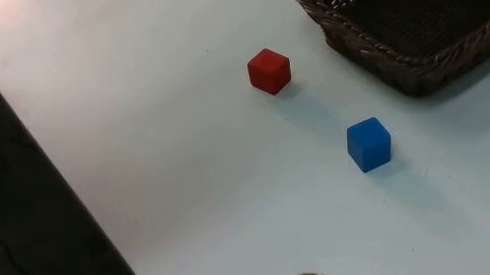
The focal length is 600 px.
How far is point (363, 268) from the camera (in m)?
0.45
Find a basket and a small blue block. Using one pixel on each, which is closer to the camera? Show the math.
Basket: at (390, 5), depth ≈ 63.7 cm
Small blue block: at (368, 136), depth ≈ 49.1 cm
Depths: 49.1 < 63.7
Answer: small blue block
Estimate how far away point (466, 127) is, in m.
0.53
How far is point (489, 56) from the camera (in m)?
0.58
